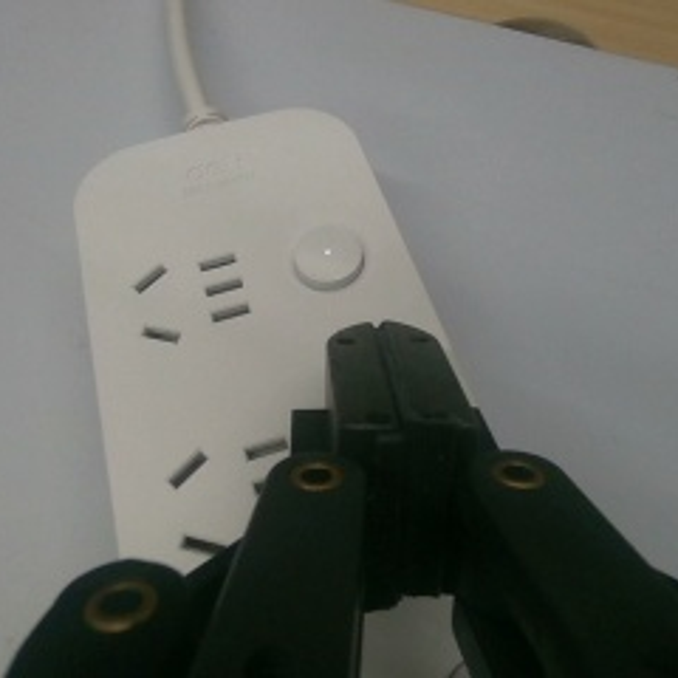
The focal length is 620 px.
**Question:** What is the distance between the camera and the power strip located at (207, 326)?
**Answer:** About 12.0 cm.

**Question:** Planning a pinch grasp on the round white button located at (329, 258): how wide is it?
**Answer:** Probably around 1.4 cm.

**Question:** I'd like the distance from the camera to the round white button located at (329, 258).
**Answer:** 12.4 cm.

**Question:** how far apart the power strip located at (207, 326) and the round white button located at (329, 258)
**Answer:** About 2.8 cm apart.

